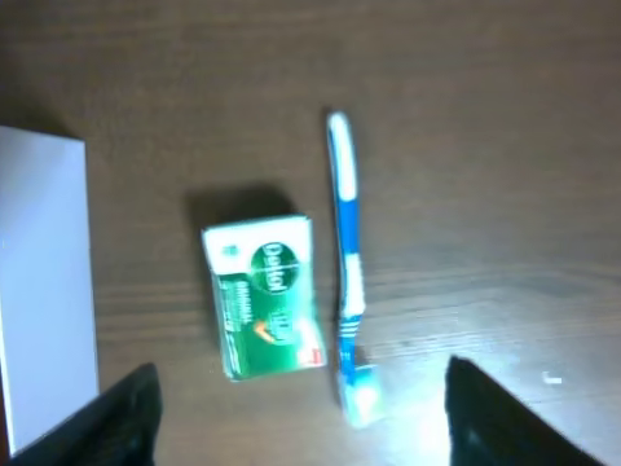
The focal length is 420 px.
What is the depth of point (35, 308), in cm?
18.7
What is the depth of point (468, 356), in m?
0.27
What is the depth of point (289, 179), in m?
0.25
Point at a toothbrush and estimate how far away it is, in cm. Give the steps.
Position in the image: (360, 388)
Opposite edges: (329, 115), (363, 426)
Size in the image = √((363 − 329)² + (426 − 115)²) = 313 px
Physical size ≈ 19.2 cm
Depth = focal length × physical size / size in the image = 420 × 19.2 / 313 = 25.8 cm
